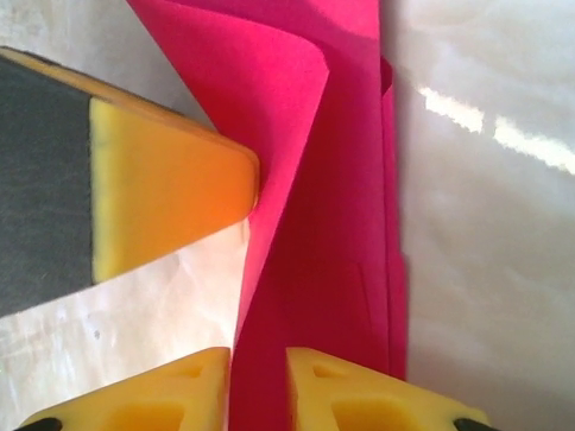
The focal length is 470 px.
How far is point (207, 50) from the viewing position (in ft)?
0.383

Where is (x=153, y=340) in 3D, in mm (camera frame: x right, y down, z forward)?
(-46, 43, 161)

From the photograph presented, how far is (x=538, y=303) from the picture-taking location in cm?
7.7

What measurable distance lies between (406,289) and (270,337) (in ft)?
0.106

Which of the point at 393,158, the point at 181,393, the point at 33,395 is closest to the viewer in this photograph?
the point at 181,393

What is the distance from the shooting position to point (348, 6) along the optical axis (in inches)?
3.68

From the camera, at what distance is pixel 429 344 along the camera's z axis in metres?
0.091

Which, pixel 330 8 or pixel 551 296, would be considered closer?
pixel 551 296

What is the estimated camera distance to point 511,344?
0.265 ft

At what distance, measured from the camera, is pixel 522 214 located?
0.079m

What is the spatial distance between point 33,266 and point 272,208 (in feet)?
0.158

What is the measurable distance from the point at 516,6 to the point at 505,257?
0.042 m

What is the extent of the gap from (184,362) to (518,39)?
7.8 centimetres

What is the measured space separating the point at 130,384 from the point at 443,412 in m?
0.047

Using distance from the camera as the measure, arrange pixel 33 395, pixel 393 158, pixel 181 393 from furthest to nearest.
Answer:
pixel 33 395, pixel 393 158, pixel 181 393

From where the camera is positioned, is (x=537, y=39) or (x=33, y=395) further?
(x=33, y=395)

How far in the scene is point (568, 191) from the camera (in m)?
0.074

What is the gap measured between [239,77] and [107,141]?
0.045 meters

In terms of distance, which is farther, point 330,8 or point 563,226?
point 330,8

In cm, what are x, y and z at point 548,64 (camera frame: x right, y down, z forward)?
(4.1, -2.4, 7.5)

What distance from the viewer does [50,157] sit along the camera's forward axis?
0.243 feet

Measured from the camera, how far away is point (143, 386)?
0.240 ft

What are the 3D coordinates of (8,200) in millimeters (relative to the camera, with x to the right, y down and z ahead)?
(-46, -3, 74)
